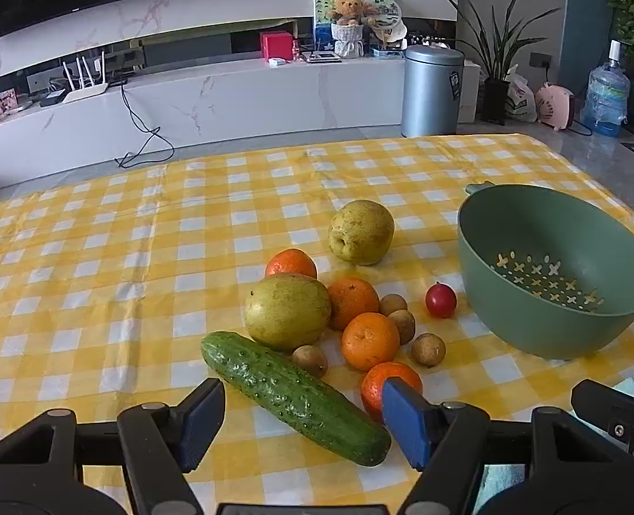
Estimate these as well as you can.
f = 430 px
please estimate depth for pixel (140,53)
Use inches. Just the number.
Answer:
66.6
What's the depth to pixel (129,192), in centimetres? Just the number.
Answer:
57.6
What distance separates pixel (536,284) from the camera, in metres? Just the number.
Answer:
0.404
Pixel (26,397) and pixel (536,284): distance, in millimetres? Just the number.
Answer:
495
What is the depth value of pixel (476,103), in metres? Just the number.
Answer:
1.920
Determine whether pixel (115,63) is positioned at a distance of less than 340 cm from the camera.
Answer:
yes
